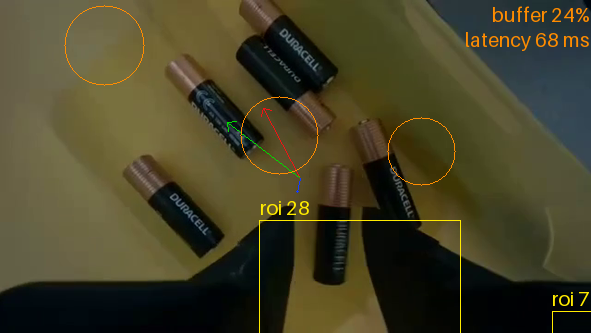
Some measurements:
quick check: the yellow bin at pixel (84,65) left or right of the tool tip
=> Left
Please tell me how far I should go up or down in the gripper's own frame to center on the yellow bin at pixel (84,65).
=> 0.052 m up
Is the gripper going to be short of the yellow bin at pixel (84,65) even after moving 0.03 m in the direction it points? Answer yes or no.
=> Yes
